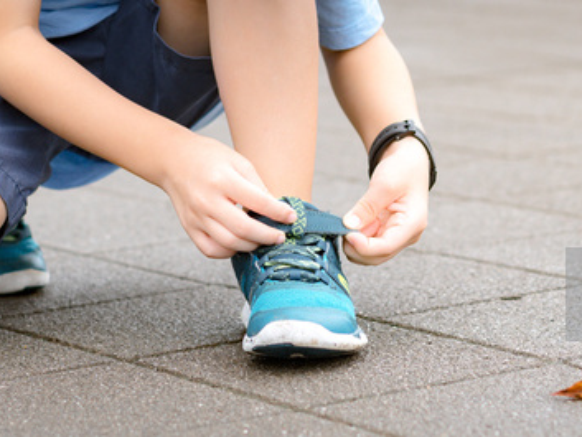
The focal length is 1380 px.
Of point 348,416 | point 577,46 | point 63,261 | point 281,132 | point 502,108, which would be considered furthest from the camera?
point 577,46

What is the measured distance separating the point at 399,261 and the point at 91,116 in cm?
86

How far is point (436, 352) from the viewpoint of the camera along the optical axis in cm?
202

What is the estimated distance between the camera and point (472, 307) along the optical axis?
2.29m

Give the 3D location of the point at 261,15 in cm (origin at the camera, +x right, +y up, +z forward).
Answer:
(-4, 30, 207)

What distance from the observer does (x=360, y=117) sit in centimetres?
230

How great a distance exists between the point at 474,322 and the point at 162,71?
669 mm

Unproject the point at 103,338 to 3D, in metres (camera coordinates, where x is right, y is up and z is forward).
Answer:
(-0.29, -0.19, 2.15)

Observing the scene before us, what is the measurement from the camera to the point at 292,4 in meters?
2.07

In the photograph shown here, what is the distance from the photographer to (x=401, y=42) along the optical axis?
6.55 m

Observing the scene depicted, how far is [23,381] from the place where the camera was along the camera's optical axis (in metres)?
1.92

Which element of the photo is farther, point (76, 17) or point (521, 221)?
point (521, 221)

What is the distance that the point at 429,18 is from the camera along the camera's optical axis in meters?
7.59

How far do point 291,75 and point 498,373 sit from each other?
547mm

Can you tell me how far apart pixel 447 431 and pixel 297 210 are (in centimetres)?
48

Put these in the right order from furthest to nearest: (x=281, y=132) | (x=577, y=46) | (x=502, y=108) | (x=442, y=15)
(x=442, y=15)
(x=577, y=46)
(x=502, y=108)
(x=281, y=132)

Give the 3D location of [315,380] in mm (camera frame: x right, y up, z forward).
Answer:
(34, -221, 1885)

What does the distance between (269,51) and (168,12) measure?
29 cm

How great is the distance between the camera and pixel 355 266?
2618mm

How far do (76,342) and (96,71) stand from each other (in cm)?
48

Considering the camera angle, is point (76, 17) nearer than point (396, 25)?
Yes

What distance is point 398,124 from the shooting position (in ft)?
7.11

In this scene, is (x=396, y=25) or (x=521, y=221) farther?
(x=396, y=25)
